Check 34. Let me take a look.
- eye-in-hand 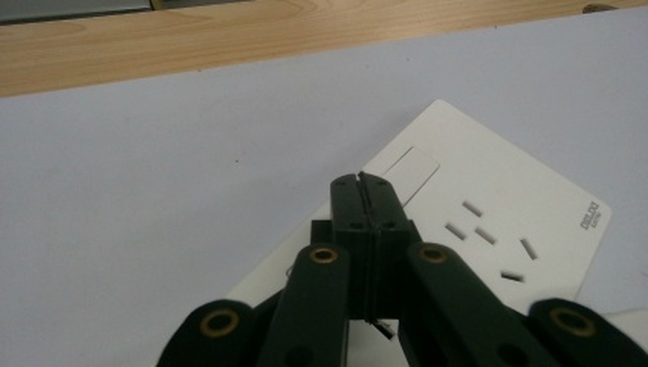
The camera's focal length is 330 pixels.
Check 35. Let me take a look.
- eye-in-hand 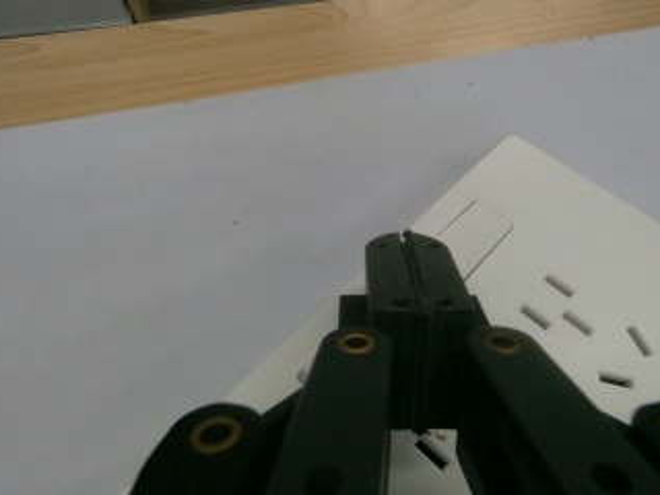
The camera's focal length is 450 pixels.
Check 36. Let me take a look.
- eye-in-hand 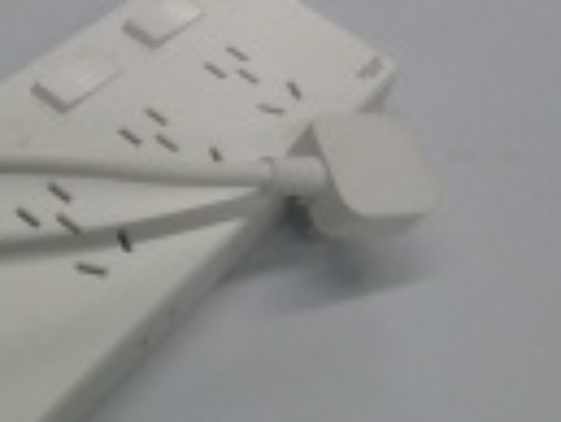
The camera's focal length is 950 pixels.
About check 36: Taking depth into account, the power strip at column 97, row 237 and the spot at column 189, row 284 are 1 inch apart.
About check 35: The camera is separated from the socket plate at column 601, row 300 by 5 inches.
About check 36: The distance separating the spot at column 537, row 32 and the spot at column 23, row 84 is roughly 9 inches.
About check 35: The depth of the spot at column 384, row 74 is 8 inches.
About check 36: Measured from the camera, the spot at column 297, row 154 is 11 inches away.
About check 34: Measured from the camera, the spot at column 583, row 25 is 10 inches away.
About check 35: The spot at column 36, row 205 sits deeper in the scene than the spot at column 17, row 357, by 1 inch.
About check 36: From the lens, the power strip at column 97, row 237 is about 10 inches away.
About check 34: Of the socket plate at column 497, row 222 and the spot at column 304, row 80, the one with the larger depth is the spot at column 304, row 80.
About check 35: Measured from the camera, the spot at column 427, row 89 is 8 inches away.
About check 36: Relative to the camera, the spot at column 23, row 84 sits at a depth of 11 inches.
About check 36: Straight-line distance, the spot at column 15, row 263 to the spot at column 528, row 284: 7 inches.
